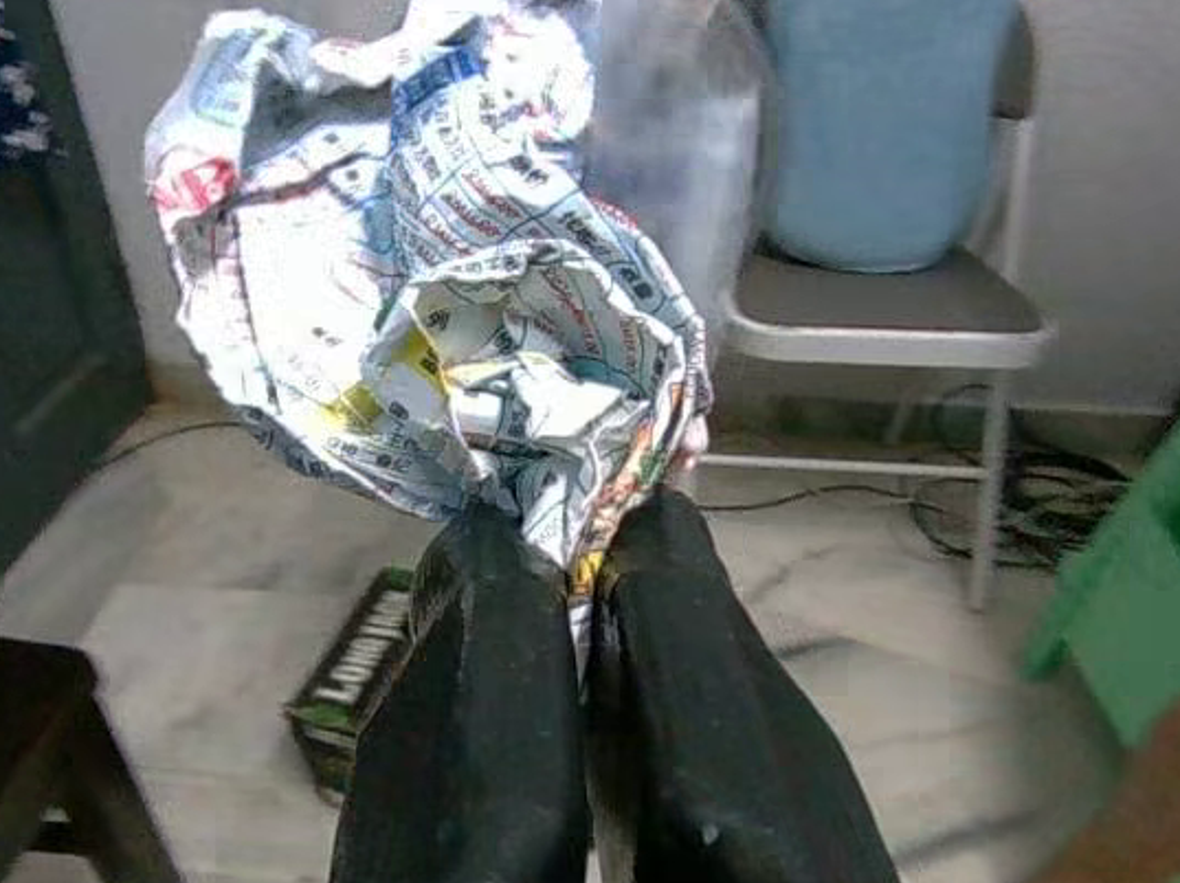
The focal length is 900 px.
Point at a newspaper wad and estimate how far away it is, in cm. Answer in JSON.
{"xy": [444, 330], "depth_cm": 9.0}
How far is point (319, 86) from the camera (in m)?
0.104
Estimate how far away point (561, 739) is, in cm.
6.0
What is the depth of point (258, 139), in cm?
10.4
